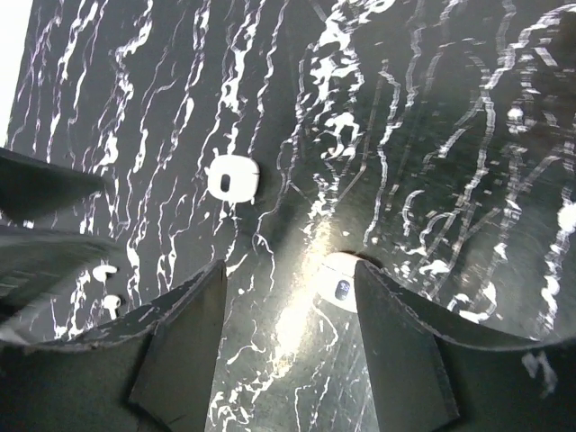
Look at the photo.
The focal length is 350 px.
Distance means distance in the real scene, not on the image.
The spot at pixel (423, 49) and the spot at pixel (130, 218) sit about 367 mm from each other.
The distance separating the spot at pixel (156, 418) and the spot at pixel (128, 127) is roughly 432 mm.
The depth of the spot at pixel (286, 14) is 348 mm.
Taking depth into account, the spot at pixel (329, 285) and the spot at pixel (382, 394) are 201 mm apart.
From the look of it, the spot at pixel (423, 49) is 295 mm from the camera.
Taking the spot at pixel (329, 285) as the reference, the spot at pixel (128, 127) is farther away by 134 mm.
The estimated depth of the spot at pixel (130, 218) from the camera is 432 mm.
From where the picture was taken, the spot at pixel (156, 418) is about 74 mm away.
